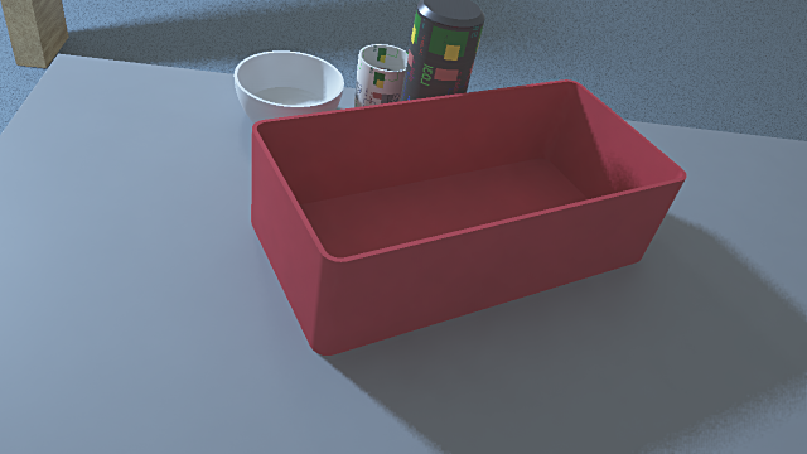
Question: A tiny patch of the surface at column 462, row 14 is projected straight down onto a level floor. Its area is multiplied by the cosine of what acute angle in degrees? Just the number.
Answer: 2

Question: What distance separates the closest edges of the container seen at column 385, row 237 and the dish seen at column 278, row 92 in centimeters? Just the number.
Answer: 7

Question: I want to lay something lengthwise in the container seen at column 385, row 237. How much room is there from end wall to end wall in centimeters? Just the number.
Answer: 28

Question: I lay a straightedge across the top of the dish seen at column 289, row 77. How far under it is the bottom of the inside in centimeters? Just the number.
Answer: 3

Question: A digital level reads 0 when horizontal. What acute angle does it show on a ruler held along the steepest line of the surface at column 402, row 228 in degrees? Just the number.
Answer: 0

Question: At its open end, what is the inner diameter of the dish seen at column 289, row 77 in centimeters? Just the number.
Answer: 9

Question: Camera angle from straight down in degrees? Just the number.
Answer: 49

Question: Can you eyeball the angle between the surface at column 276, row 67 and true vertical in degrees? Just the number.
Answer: 13

